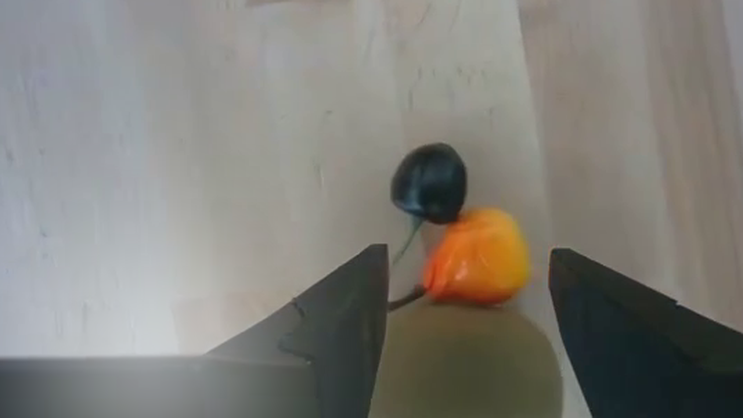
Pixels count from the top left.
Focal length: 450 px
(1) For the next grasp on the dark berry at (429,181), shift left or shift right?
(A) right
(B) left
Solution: B
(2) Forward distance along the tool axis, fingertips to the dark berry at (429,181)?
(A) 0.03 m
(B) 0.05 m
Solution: A
